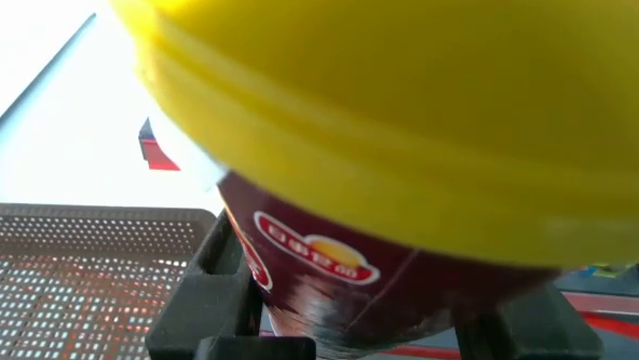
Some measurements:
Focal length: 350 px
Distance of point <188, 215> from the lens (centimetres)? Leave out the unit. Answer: 41.1
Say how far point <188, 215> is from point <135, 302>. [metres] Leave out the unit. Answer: 0.141
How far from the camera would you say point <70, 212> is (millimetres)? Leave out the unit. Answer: 417
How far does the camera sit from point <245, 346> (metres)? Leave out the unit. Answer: 0.063
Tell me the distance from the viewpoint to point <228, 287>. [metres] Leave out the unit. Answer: 0.077
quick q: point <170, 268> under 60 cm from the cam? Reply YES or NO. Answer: YES
